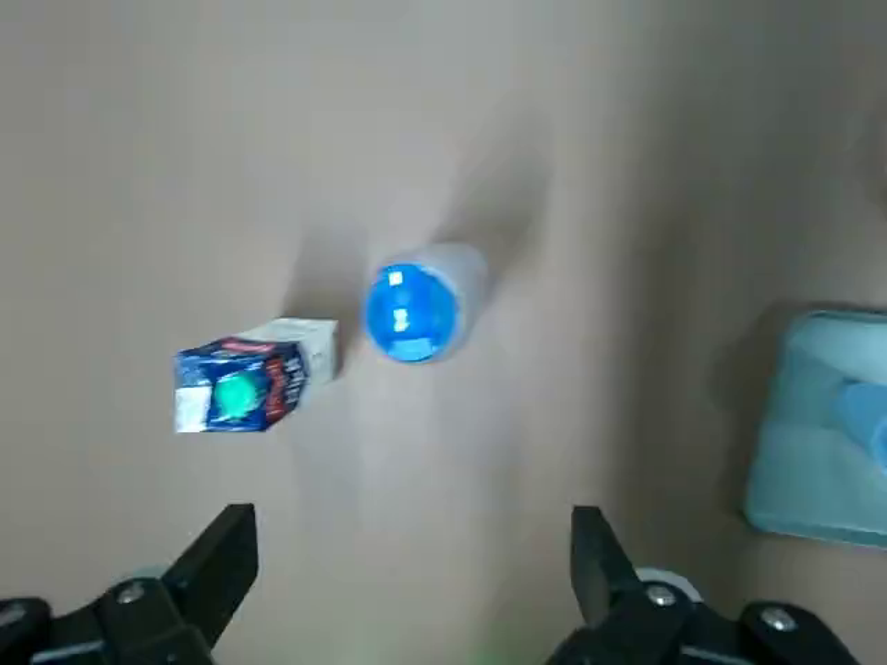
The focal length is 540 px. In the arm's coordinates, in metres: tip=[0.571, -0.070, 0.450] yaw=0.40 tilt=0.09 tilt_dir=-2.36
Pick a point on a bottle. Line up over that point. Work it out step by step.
Bottle: pixel (426, 297)
Where the gripper would land: (480, 320)
Offset right in the image ≈ -0.026 m
Offset up in the image ≈ 0.046 m
Image right, in the arm's axes = (cos(yaw), sin(yaw)) = (cos(0.40), sin(0.40)) = (0.921, 0.389)
Image up, in the arm's axes = (-sin(yaw), cos(yaw)) = (-0.389, 0.921)
Move = offset right * image right + offset up * image up = -0.026 * (0.921, 0.389) + 0.046 * (-0.389, 0.921) = (-0.042, 0.032) m
Target = tip + move = (0.571, -0.070) + (-0.042, 0.032) = (0.529, -0.038) m
Length of the move = sqrt((-0.042)^2 + 0.032^2) = 0.053 m
Lined up to begin with (within 0.02 m)? 0.053 >= 0.02, so no
